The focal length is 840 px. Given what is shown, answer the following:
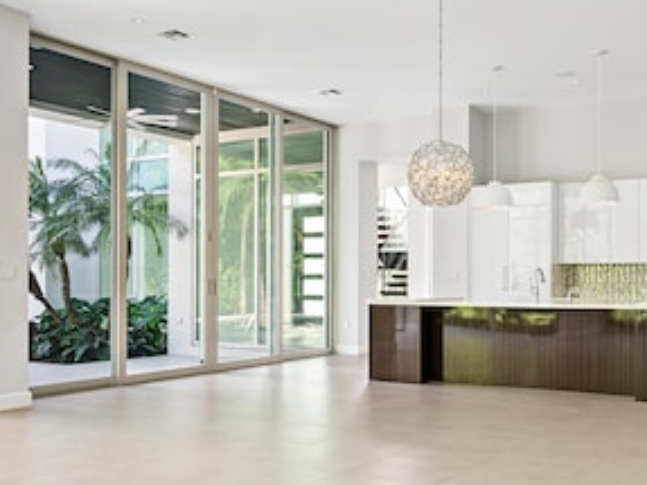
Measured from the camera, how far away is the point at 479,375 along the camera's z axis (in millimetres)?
8475

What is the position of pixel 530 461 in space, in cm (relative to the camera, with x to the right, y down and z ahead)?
(123, 130, 488)

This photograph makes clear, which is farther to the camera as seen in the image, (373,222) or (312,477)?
(373,222)

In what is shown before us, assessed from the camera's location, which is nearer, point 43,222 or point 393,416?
point 393,416

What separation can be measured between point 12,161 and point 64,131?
132 cm

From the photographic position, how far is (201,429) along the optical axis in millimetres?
6001

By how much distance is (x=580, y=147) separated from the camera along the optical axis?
10.9 metres

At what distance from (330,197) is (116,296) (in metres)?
4.40

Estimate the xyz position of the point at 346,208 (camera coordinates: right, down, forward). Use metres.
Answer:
(0.33, -0.47, 12.24)

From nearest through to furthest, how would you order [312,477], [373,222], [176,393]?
[312,477]
[176,393]
[373,222]

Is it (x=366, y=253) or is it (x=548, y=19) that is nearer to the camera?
(x=548, y=19)

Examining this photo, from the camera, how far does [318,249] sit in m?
12.1

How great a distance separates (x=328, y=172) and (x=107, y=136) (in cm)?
426

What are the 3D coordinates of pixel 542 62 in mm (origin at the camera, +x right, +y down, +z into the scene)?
(2281, -1864, 8923)

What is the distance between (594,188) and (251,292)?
15.0 ft

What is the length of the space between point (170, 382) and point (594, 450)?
5003 millimetres

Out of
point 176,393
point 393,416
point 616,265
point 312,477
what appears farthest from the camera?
point 616,265

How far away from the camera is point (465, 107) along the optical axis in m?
11.0

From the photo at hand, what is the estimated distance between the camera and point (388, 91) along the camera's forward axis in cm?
1031

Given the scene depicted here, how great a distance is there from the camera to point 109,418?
6.52 m

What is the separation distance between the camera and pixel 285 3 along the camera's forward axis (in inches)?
282

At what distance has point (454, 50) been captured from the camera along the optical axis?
28.0 ft

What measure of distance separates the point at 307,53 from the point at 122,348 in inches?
140
